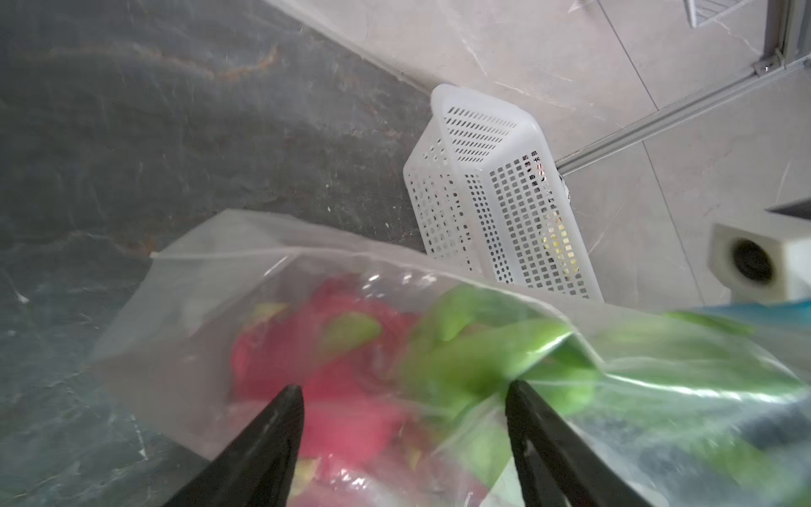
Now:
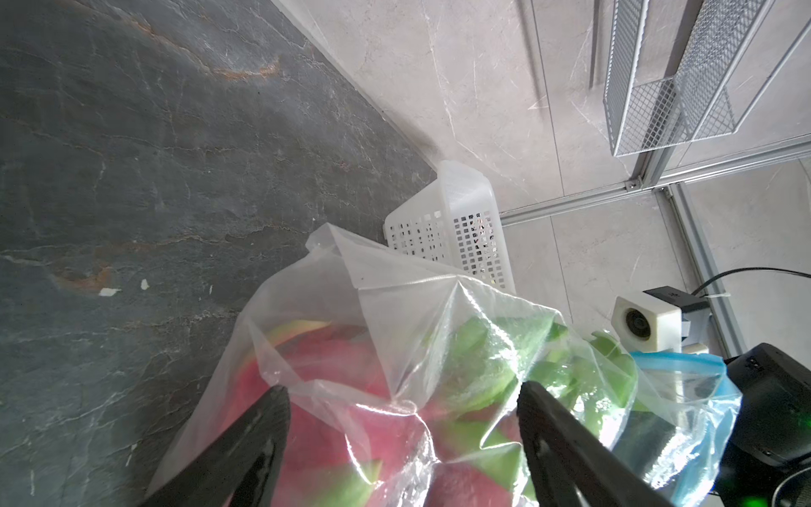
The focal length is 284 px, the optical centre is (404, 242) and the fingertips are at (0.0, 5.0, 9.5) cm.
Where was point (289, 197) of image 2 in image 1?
[300, 168]
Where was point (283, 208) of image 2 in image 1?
[294, 179]
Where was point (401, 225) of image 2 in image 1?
[421, 183]
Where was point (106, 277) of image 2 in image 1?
[153, 243]
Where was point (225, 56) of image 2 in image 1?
[226, 59]
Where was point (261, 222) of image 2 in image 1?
[274, 193]
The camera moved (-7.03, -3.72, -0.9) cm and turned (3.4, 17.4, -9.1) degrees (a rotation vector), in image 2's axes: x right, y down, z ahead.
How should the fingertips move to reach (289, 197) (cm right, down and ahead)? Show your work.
Same point in image 1: (300, 168)
Lens distortion: small
Corrected for the turn = (300, 168) rotated by (-3.4, -17.4, 9.1) degrees = (204, 149)
Shift in x = 204 − 289 = -85 px
Pixels from centre = 204 − 404 = -200 px
Depth = (focal length × move right − pixels from centre × move ahead) ÷ shift = (284 × (-7.03) − (-200) × (-0.9)) ÷ (-85) = (-1996.52 − 180) ÷ (-85) = -2176.52 ÷ (-85) = 25.6 cm
Right of the camera ≈ -10.4 cm
Down from the camera ≈ -3.8 cm
Offset = (right, down, depth) − fingertips = (-10.4, -3.8, 25.6) − (0.0, 5.0, 9.5) = (-10.4, -8.8, 16.1) cm
Is that point where the fingertips would close? no
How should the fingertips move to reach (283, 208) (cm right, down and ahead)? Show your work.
Same point in image 1: (294, 179)
Lens distortion: small
Corrected for the turn = (294, 179) rotated by (-3.4, -17.4, 9.1) degrees = (194, 160)
Shift in x = 194 − 283 = -89 px
Pixels from centre = 194 − 404 = -210 px
Depth = (focal length × move right − pixels from centre × move ahead) ÷ shift = (284 × (-7.03) − (-210) × (-0.9)) ÷ (-89) = (-1996.52 − 189) ÷ (-89) = -2185.52 ÷ (-89) = 24.6 cm
Right of the camera ≈ -10.5 cm
Down from the camera ≈ -2.7 cm
Offset = (right, down, depth) − fingertips = (-10.5, -2.7, 24.6) − (0.0, 5.0, 9.5) = (-10.5, -7.7, 15.1) cm
Is that point where the fingertips would close? no
